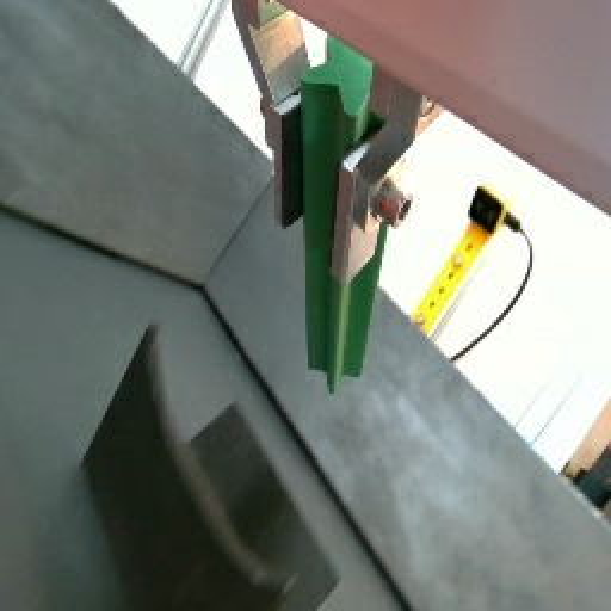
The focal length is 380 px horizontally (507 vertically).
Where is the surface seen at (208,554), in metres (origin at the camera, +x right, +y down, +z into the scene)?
(-0.037, 0.077, 0.155)

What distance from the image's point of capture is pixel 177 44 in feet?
3.054

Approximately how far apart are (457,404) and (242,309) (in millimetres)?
272

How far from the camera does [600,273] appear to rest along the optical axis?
47.3cm

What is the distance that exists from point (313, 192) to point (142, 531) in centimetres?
14.4

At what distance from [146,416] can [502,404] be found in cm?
48.0

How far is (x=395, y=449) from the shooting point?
0.391 meters

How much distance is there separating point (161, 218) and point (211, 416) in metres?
0.211

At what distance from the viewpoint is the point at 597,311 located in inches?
18.29

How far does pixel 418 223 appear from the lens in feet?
2.006

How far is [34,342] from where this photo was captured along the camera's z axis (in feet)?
0.799

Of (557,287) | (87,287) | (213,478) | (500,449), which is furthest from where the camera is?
(557,287)

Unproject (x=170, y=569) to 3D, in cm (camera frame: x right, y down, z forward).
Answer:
(-5.7, 8.7, 16.5)

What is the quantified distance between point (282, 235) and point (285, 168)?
0.428 meters

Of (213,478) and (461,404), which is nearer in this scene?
(213,478)

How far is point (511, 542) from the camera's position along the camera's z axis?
13.70 inches

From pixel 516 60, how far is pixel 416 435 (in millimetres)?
376

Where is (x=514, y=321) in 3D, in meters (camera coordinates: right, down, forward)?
(0.300, 0.013, 0.515)

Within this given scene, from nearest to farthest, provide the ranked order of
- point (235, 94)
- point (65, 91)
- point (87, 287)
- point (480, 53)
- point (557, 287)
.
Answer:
point (480, 53) → point (87, 287) → point (65, 91) → point (557, 287) → point (235, 94)

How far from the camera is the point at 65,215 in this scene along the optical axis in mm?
352

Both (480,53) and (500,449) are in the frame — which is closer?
(480,53)

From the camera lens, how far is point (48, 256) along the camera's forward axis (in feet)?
1.048
